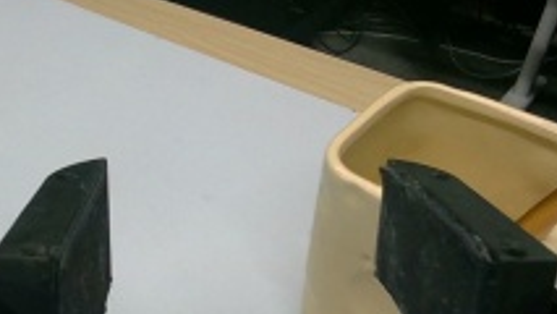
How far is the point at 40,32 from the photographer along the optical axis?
512 millimetres

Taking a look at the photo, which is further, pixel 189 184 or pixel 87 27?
pixel 87 27

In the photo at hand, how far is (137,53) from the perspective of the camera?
1.609 feet

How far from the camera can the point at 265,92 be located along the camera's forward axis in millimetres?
453

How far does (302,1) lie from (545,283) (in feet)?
6.216

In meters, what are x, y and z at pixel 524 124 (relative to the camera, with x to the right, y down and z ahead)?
(0.093, -0.012, 0.233)

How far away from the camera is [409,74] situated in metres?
1.825

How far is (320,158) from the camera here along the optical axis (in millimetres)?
389

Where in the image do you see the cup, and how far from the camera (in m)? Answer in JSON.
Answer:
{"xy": [356, 257], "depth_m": 0.211}

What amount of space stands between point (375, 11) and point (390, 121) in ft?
6.476

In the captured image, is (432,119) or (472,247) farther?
(432,119)

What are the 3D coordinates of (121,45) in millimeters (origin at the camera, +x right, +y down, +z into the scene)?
(-142, -101, 501)

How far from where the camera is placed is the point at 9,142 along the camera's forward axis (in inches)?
14.85

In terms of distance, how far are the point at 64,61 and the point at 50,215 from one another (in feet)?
1.422

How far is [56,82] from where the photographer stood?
44.4cm

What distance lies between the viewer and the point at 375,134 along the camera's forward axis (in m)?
0.241

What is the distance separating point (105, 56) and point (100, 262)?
0.429 m
